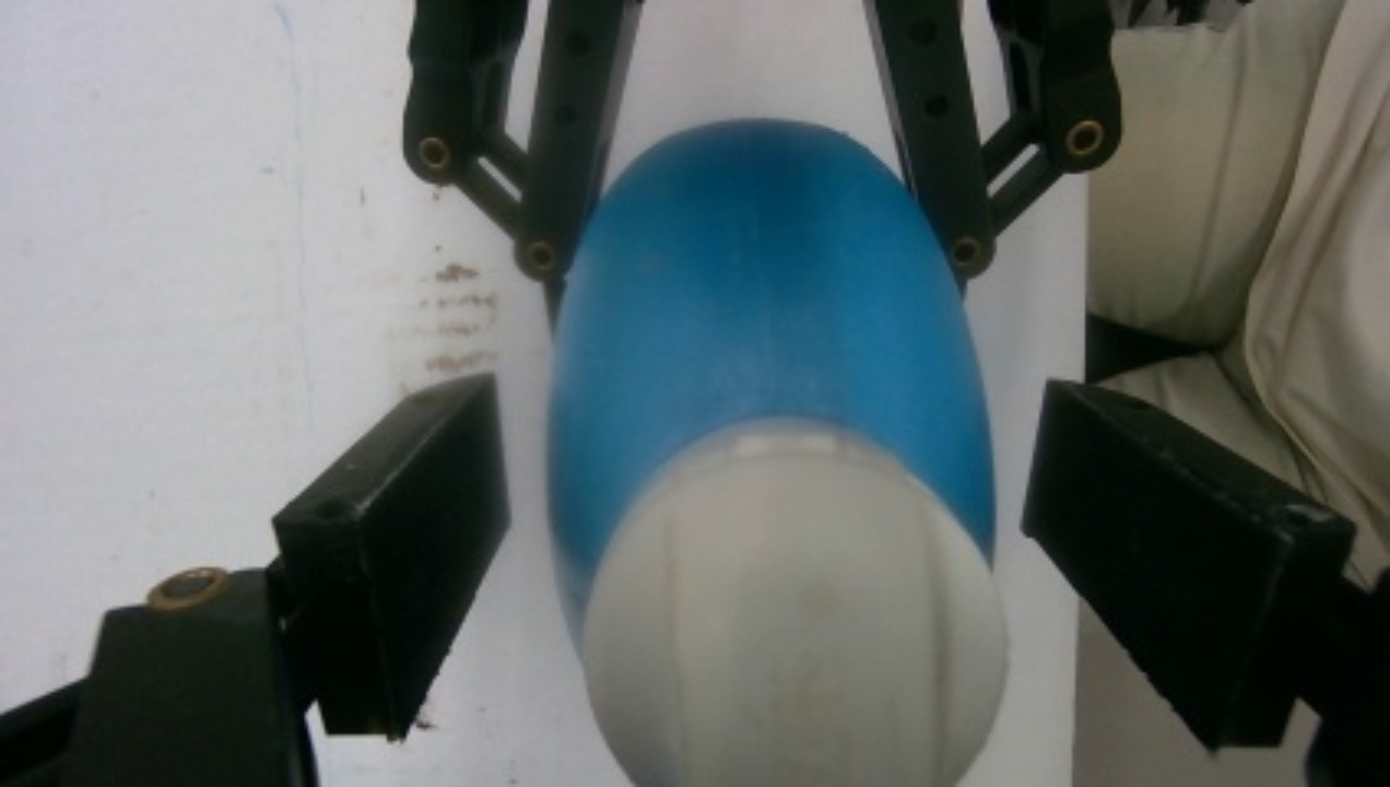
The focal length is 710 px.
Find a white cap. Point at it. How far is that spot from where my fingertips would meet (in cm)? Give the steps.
Where the fingertips would meet: at (756, 441), depth ≈ 11.4 cm
White cap: at (794, 621), depth ≈ 4.2 cm
Ahead = object depth - fingertip depth = 4.2 - 11.4 = -7.2 cm
Right of the fingertips ≈ -0.4 cm
Down from the fingertips ≈ 0.6 cm
Total distance = √(ahead² + right² + down²) = √((-7.2)² + (-0.4)² + 0.6²) = 7.2 cm
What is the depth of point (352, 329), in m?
0.28
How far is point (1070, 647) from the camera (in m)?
0.27
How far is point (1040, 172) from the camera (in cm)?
9.0
